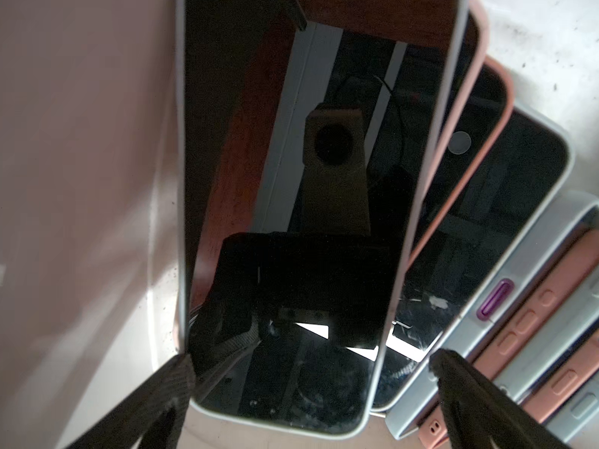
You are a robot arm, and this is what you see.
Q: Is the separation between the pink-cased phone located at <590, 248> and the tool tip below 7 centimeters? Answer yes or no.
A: no
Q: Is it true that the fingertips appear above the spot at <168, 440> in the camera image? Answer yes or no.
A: yes
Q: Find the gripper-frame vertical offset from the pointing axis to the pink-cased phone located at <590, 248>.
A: 2.8 centimeters up
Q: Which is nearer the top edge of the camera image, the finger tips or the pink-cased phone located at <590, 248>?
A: the pink-cased phone located at <590, 248>
